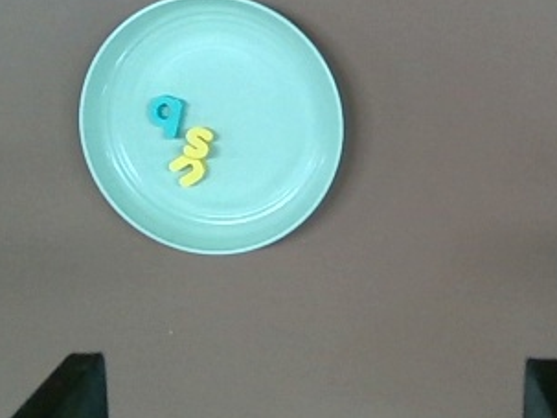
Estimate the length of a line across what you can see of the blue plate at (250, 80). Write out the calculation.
Physical size ≈ 19.8 cm
Edges: (79, 123), (342, 123)
Size in pixels = 342 - 79 = 263 px
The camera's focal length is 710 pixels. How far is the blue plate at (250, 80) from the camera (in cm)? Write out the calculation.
Depth = focal length * physical size / size in pixels = 710 * 19.8 / 263 = 53.5 cm
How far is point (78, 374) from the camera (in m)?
0.136
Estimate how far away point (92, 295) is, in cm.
58.5
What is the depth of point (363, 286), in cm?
57.6
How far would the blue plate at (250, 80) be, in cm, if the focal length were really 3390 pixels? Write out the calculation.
Depth = focal length * physical size / size in pixels = 3390 * 19.8 / 263 = 255.2 cm
